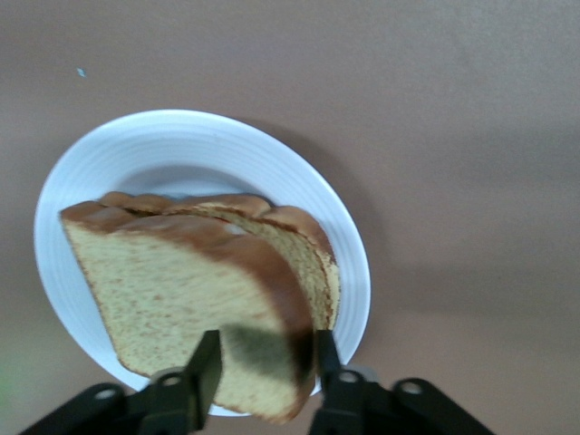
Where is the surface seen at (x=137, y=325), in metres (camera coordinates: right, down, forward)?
(-0.084, 0.058, 0.188)

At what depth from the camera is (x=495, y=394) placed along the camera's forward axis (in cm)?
25.5

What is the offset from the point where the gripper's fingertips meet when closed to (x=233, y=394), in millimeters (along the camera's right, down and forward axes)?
(-19, 30, 15)

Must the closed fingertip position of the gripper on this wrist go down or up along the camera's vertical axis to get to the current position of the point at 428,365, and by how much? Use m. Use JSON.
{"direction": "down", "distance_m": 0.048}

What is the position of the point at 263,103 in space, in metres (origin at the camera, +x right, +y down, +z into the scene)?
(-0.017, -0.069, 0.209)

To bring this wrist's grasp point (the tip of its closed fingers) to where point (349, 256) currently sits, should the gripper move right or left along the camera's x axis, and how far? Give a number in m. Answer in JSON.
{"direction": "right", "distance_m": 0.043}

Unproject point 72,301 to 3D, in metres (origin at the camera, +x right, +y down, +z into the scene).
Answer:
(-0.149, 0.056, 0.237)

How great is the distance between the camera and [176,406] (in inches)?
3.89

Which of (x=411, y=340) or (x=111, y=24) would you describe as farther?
(x=411, y=340)

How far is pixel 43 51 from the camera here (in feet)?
0.70

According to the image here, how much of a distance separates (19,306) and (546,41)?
412 mm

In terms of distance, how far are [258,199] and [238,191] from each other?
16mm

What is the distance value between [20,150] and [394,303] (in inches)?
11.04

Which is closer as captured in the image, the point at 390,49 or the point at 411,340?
the point at 390,49

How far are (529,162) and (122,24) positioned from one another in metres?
0.25

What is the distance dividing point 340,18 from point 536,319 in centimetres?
22.5

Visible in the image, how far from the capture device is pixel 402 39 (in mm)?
186

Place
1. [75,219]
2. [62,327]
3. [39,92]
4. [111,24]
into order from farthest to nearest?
[62,327], [39,92], [111,24], [75,219]

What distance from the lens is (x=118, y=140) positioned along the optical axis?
0.635ft

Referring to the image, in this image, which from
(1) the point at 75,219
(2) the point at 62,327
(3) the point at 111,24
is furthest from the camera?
(2) the point at 62,327

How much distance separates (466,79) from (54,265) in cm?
27.5

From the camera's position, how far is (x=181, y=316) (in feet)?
0.57

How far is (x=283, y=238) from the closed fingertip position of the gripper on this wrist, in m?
0.05

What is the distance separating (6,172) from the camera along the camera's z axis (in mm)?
249

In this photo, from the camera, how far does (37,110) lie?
229 mm

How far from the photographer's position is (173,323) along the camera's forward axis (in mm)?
176

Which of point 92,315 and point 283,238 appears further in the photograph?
point 92,315
